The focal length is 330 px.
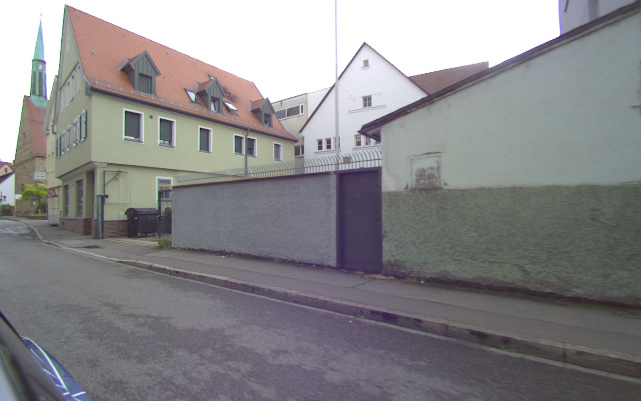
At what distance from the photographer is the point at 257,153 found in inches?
952

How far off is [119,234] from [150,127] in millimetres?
5632

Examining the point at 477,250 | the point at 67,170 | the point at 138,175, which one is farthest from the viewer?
the point at 67,170

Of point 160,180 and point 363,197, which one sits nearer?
point 363,197

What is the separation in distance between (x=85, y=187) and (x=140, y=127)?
438 cm

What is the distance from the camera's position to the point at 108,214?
1631 cm

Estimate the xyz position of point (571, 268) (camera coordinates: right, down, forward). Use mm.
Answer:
(3654, 955, 4758)

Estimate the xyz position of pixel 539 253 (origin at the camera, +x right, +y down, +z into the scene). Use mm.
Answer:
(3319, 782, 4938)

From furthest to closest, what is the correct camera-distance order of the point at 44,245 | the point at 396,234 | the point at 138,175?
the point at 138,175
the point at 44,245
the point at 396,234

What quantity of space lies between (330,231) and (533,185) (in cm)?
389

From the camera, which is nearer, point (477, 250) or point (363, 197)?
point (477, 250)

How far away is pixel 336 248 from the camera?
24.0ft

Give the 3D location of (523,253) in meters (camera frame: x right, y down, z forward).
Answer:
(3.19, 0.80, 5.10)

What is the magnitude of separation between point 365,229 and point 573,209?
3500 mm

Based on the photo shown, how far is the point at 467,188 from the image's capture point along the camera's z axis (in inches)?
221

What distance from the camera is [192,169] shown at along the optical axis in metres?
19.9

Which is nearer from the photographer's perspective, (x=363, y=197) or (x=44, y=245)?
(x=363, y=197)

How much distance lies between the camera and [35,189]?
45041 millimetres

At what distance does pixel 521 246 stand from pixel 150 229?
16.3m

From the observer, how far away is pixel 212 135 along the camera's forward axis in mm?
21073

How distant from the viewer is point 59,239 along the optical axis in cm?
1680

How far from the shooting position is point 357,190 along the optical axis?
23.3ft

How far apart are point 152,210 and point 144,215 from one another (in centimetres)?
85
